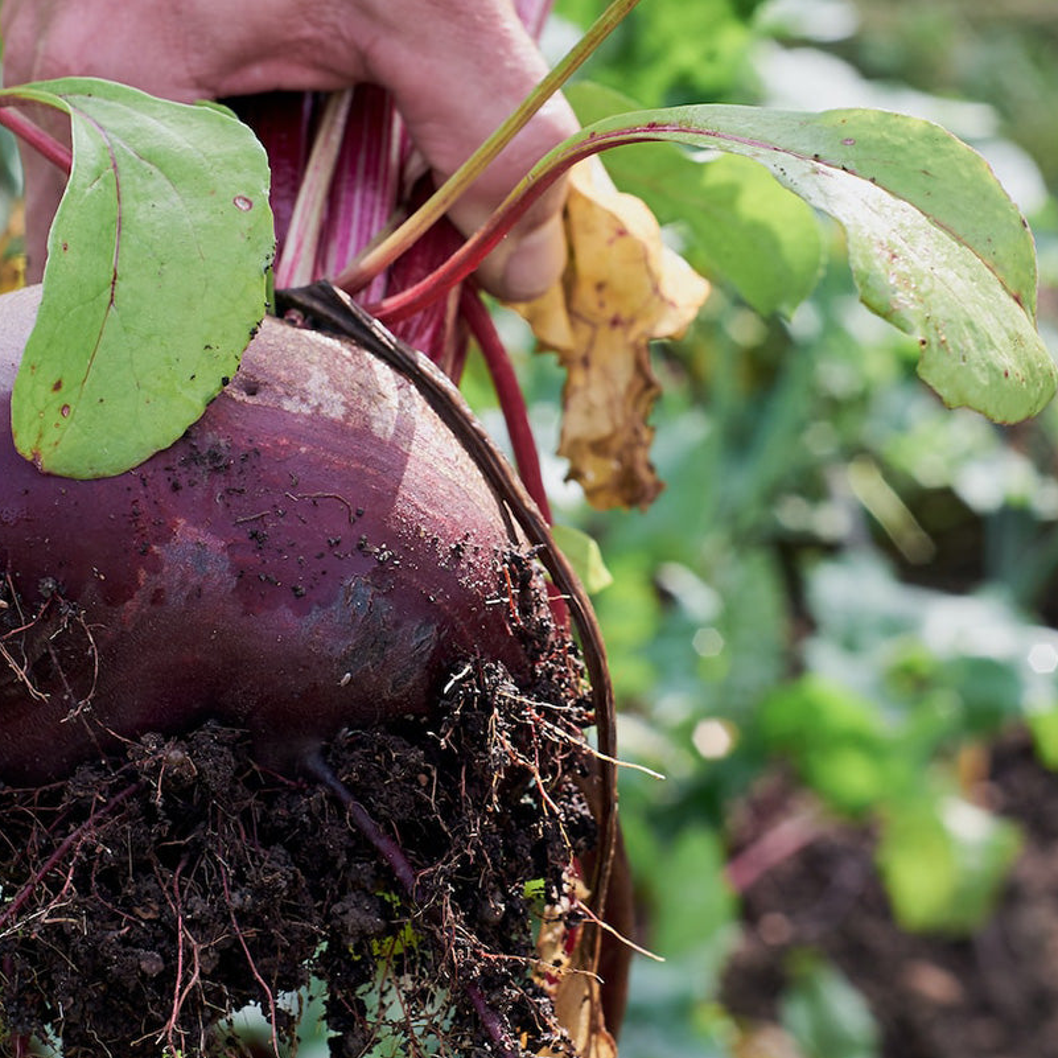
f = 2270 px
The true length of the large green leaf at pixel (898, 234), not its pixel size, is 0.081 metres.
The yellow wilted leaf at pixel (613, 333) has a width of 0.032 metres.
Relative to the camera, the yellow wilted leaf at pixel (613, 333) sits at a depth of 0.505 metres.
